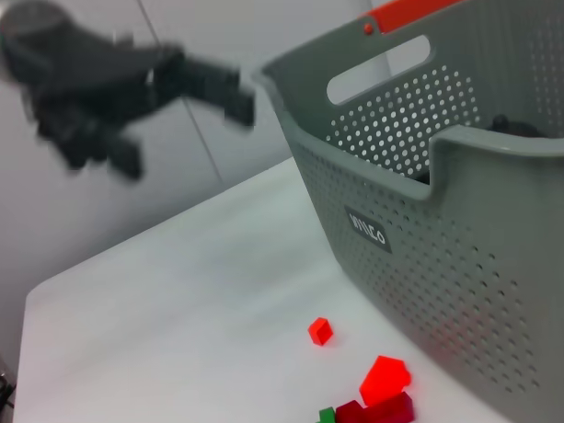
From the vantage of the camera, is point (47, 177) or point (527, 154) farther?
point (47, 177)

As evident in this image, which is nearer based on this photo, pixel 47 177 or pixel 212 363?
pixel 212 363

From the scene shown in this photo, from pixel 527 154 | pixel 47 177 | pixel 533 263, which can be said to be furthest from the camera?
pixel 47 177

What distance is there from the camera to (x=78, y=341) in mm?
559

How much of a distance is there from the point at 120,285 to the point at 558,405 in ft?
1.619

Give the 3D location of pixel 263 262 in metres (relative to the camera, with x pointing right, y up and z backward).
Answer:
(-0.018, -0.051, -0.557)

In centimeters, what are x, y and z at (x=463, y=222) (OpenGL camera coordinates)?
(7.5, -0.5, -23.0)

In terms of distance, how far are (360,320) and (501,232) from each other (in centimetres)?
23.2

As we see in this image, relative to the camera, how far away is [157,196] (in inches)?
30.59

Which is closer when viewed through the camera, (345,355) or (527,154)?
(527,154)

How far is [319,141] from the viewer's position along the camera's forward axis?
35.0 centimetres

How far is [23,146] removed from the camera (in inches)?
27.70

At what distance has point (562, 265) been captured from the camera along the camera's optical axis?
193 millimetres

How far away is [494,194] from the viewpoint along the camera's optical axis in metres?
0.200

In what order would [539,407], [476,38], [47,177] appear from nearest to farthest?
[539,407], [476,38], [47,177]

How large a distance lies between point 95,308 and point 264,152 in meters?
0.326

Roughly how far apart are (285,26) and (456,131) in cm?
60.5

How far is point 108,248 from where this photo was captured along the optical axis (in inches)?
30.68

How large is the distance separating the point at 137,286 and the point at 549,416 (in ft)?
1.495

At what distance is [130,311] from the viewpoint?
0.573 metres

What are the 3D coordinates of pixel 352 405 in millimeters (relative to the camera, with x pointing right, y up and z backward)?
(43, -119, -342)

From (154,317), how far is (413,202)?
35.7 centimetres

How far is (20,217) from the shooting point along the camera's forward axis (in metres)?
0.732
